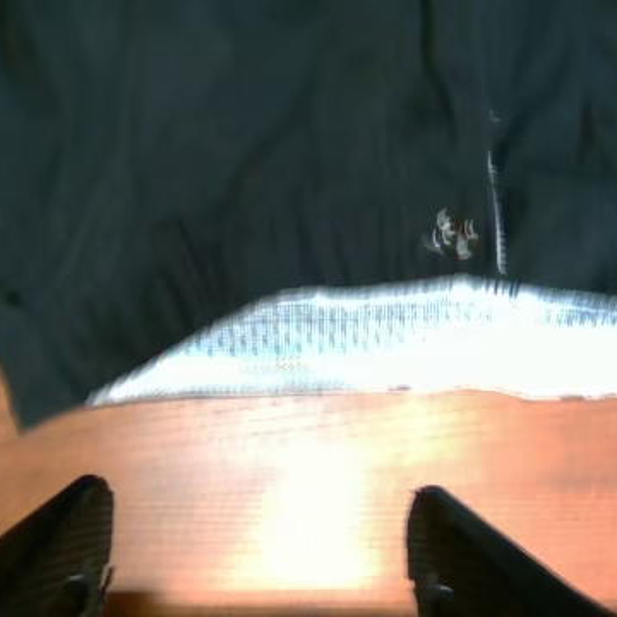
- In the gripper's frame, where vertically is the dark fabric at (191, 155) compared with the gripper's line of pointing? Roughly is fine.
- up 3 centimetres
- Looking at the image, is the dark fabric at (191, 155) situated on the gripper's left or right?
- left
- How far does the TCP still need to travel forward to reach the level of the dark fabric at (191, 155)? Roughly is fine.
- 16 centimetres
